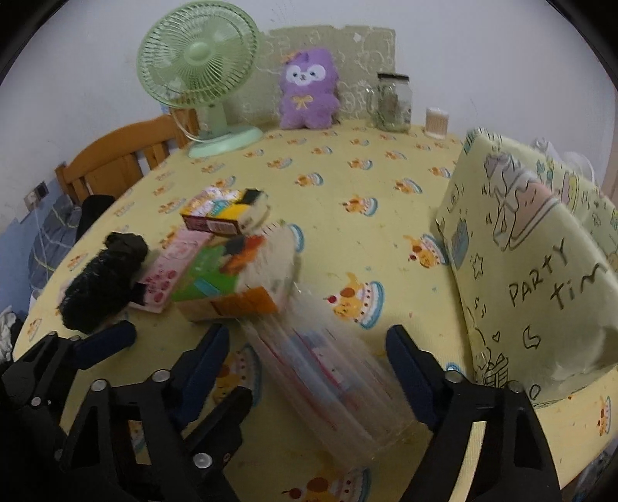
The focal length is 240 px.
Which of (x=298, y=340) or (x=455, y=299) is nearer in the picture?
(x=298, y=340)

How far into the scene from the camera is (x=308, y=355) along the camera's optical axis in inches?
4.37

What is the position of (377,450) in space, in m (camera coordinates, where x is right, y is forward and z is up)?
(0.033, 0.082, -0.087)

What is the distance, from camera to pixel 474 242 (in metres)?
0.114

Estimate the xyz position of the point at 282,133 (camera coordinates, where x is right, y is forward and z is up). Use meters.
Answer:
(-0.054, 0.468, 0.290)

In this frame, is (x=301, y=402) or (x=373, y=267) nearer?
(x=301, y=402)

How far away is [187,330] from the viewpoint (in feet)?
0.458

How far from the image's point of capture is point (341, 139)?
40.6 centimetres

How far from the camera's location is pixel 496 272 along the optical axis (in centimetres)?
8.9

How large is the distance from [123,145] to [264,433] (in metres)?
0.953

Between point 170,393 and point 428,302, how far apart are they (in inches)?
5.92

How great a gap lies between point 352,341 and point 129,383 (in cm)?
14.5

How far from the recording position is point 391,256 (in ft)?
0.570

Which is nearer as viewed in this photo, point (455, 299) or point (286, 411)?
point (286, 411)

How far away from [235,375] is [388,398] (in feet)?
0.267

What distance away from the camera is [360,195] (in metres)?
0.242

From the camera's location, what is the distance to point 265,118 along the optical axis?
56.3 centimetres
